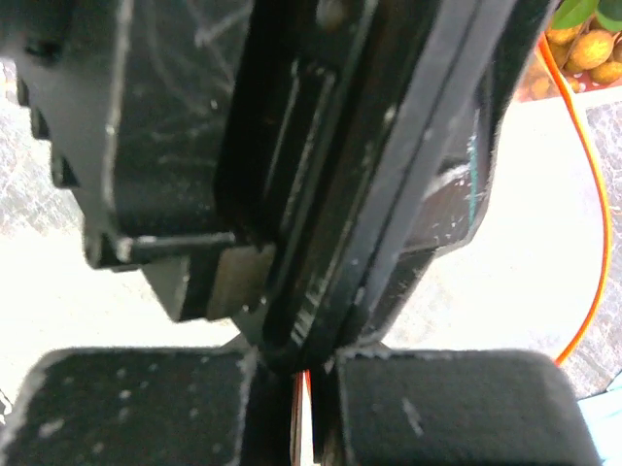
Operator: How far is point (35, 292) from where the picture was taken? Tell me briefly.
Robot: Point (35, 292) sits about 27.2 centimeters away.
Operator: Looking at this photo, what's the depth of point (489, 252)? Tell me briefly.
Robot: I'd say 36.5 centimeters.
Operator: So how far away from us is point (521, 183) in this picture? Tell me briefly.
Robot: 37.6 centimeters.
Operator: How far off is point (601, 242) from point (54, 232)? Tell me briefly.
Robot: Looks like 51.1 centimeters.
